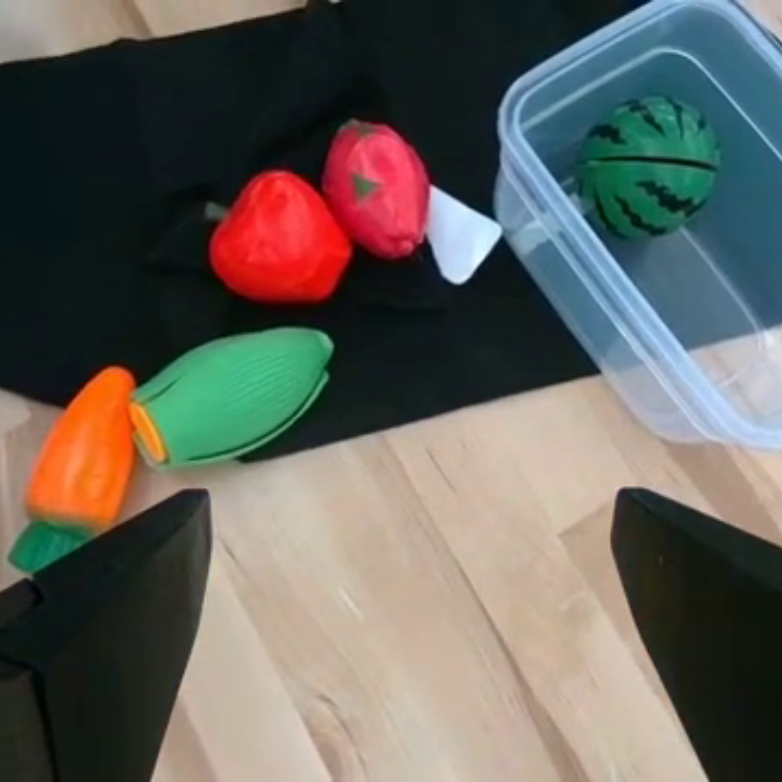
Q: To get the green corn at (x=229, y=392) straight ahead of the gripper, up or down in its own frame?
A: Down
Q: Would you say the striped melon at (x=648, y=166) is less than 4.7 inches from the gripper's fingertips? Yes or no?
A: No
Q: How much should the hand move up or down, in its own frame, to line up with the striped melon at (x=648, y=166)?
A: Up 1.7 inches
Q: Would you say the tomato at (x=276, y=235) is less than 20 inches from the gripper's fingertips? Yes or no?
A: Yes
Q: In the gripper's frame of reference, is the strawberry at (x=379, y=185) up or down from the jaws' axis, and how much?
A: Up 1.4 inches
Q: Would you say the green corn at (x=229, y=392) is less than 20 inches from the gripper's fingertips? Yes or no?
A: Yes
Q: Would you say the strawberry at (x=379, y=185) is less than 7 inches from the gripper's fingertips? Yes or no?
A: No
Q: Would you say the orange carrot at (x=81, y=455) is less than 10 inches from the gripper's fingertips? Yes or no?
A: Yes
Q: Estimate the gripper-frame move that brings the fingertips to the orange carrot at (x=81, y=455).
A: Left 4.8 inches, then down 2.6 inches, then forward 6.4 inches
